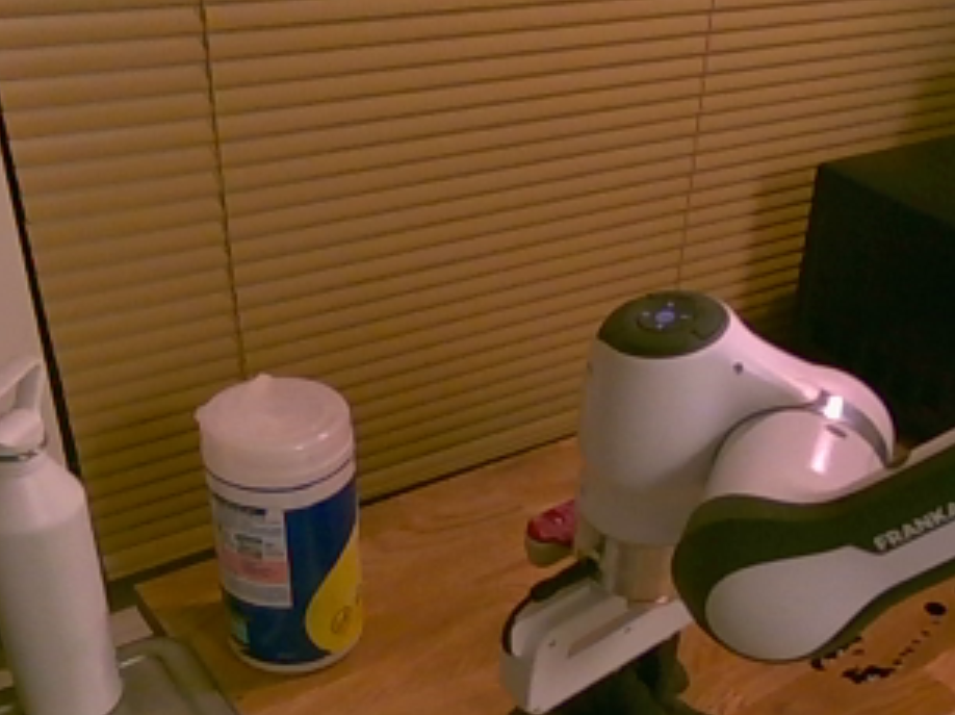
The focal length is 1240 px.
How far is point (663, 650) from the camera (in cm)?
85.2
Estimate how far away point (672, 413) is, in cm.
66.1
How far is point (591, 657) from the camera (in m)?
0.781
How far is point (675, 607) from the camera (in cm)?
81.5
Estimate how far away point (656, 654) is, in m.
0.852
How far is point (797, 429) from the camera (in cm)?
65.5
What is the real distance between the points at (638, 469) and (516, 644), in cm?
14.2
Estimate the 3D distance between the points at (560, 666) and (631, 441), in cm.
16.7
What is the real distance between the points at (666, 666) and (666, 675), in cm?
1.1
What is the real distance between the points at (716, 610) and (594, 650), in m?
0.178
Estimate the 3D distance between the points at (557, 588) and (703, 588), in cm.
14.5
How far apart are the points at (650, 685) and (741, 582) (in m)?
0.291
